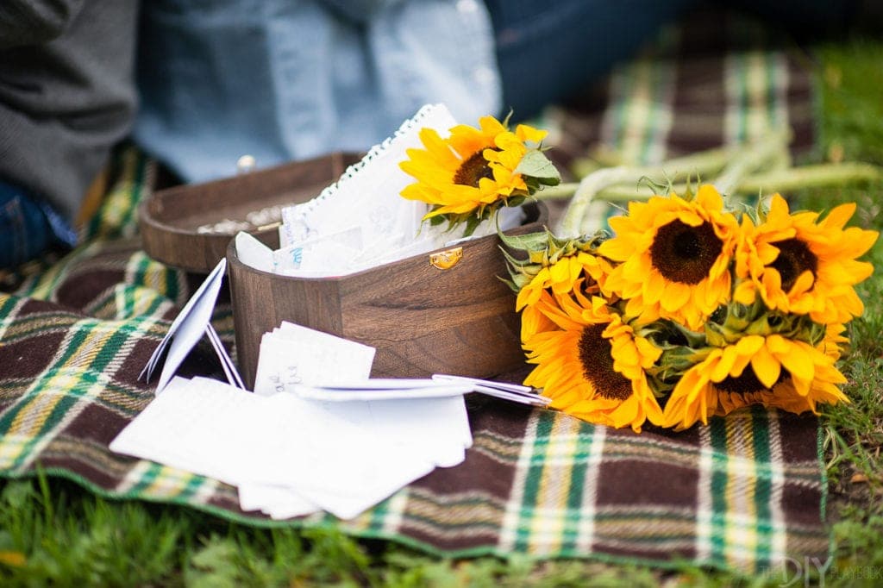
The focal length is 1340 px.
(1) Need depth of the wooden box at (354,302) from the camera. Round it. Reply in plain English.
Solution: Estimated at 95 cm.
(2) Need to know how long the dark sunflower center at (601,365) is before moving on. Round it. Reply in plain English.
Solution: Somewhere around 6 cm.
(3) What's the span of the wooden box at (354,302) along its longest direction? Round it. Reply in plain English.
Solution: I'd say 30 cm.
